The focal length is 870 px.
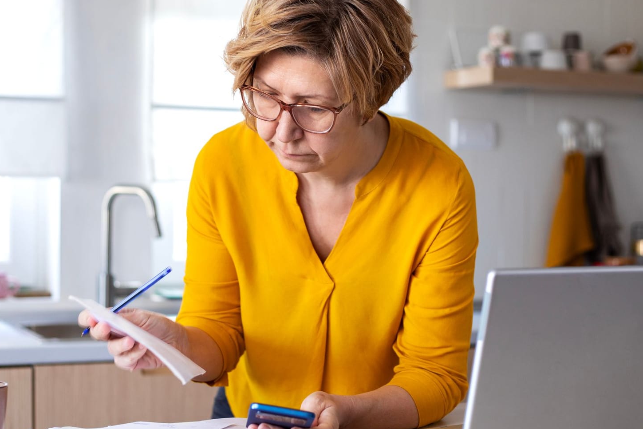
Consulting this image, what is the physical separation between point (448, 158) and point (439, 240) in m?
0.16

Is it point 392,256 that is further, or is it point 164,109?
point 164,109

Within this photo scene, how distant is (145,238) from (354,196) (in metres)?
1.43

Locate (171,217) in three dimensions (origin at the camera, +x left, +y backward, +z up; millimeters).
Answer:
(504, -2920, -11)

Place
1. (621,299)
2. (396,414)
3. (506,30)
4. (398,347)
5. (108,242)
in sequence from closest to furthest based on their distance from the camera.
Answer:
(621,299) → (396,414) → (398,347) → (108,242) → (506,30)

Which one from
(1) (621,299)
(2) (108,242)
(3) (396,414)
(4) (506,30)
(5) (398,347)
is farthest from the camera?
(4) (506,30)

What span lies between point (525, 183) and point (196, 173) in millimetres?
2046

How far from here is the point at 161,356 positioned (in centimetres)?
102

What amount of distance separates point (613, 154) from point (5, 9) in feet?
7.69

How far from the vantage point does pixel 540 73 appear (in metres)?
3.17

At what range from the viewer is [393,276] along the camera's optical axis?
1.48 m

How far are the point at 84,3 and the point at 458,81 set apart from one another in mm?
1320

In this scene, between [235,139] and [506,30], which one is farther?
[506,30]

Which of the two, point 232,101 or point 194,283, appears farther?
point 232,101

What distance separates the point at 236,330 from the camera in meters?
1.56

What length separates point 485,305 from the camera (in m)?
0.89

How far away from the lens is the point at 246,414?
5.18ft

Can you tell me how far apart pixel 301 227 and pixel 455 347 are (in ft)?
1.09

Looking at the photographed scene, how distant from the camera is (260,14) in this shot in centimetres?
132

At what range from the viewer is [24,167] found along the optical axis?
2.66 metres

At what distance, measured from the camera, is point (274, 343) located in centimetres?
153

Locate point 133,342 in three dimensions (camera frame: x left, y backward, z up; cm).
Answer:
(25, -117, -17)

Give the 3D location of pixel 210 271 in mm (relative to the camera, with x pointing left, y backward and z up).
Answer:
(195, -1533, -100)
